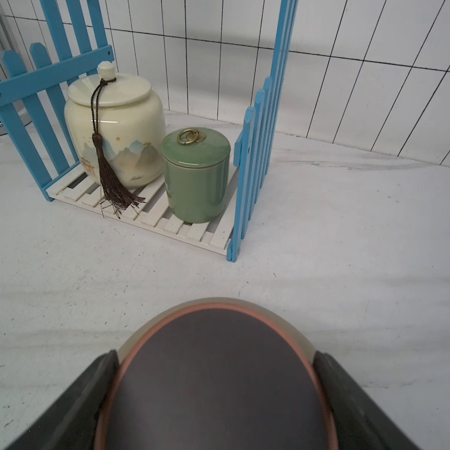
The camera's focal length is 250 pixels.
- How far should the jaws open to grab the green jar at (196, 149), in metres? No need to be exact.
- Probably around 0.07 m.
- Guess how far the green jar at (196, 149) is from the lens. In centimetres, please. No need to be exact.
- Its depth is about 28 cm.
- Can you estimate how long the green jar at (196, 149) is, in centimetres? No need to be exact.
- It's about 11 cm long.
